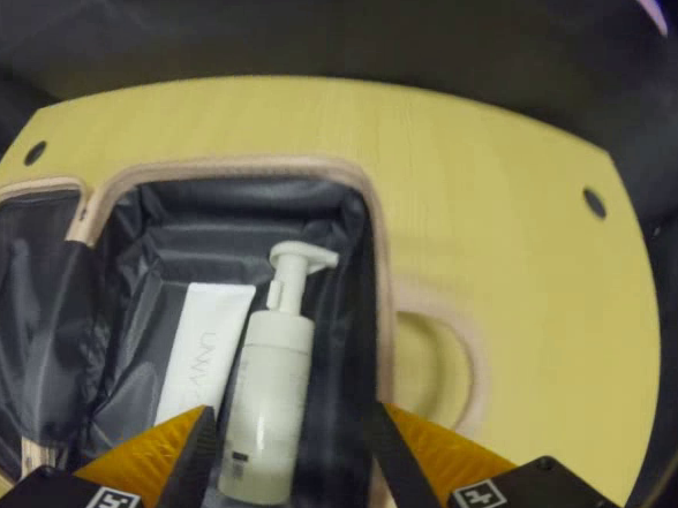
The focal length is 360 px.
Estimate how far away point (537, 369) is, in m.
0.25
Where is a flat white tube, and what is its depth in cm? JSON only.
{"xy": [205, 362], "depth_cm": 22.3}
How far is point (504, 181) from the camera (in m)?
0.37
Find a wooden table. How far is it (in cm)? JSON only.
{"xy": [509, 268], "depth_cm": 30.7}
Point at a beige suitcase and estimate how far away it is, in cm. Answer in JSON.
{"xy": [238, 173], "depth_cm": 27.0}
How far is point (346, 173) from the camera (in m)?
0.26
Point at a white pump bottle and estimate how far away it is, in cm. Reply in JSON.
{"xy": [270, 385], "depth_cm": 19.6}
